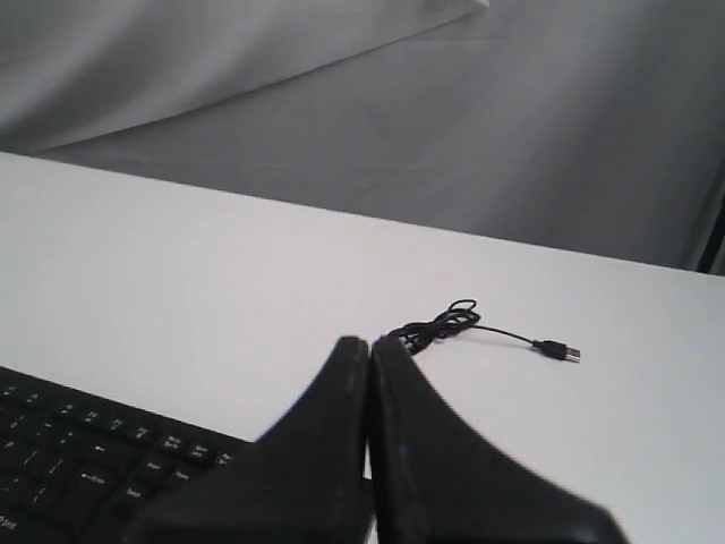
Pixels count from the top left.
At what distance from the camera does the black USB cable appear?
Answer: Roughly 52.8 centimeters from the viewpoint.
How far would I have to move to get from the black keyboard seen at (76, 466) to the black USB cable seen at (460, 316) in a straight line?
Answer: approx 33.2 centimeters
